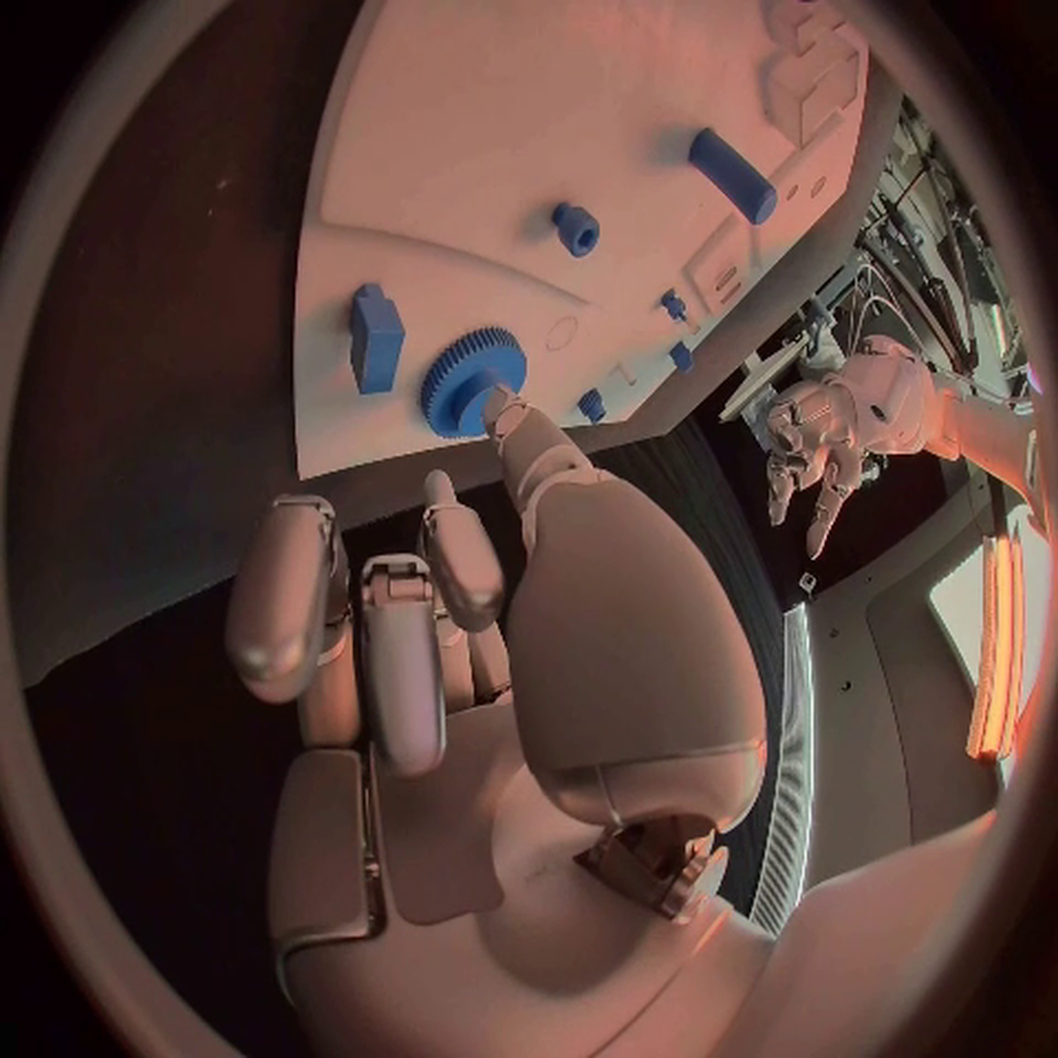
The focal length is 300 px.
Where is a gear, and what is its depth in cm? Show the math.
Pixel: (474, 382)
Edges: (432, 428), (510, 335)
Apparent size = √((510 − 432)² + (428 − 335)²) = 121 px
True size ≈ 5.4 cm
Depth = focal length × true size ÷ apparent size = 300 × 5.4 ÷ 121 = 13.4 cm
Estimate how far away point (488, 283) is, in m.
0.108
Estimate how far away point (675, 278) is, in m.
0.168
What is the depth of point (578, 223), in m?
0.076
